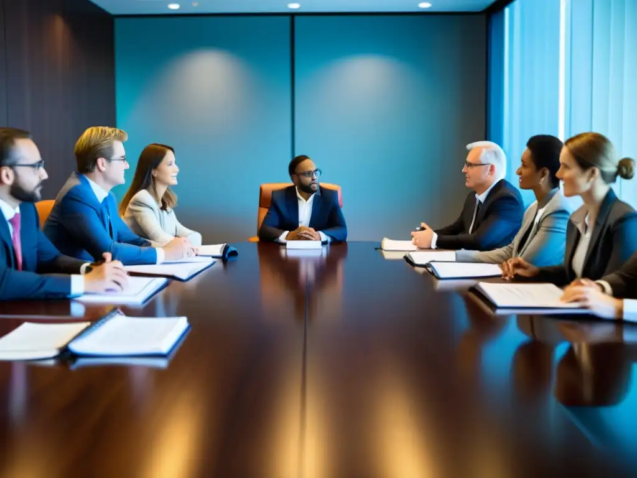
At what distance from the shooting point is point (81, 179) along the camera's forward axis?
2.80 m

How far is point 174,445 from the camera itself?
91cm

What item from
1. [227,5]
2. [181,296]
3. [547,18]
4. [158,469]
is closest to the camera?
[158,469]

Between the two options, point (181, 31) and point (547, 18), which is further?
point (181, 31)

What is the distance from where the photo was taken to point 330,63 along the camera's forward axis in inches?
254

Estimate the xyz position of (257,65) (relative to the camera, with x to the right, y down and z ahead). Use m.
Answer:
(-0.65, -1.84, 6.50)

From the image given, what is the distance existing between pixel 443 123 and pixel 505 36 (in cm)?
107

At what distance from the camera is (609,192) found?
7.00ft

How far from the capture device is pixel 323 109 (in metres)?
6.51

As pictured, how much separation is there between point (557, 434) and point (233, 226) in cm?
591

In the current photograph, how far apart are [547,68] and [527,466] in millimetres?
4341

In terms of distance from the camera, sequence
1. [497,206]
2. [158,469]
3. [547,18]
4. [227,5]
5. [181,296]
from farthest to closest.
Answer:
[227,5], [547,18], [497,206], [181,296], [158,469]

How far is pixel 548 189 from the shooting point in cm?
288

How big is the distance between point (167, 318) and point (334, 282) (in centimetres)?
92

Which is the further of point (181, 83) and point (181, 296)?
point (181, 83)

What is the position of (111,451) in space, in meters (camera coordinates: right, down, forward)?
(-0.30, 0.31, 0.89)

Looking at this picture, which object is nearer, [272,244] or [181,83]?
[272,244]

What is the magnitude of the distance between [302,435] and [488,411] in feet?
1.09

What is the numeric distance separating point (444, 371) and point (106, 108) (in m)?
5.90

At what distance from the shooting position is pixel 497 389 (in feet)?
3.82

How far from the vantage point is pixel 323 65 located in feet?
21.2

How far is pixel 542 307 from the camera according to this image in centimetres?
181

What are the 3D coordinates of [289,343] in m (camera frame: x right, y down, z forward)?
(-0.07, 0.25, 1.49)
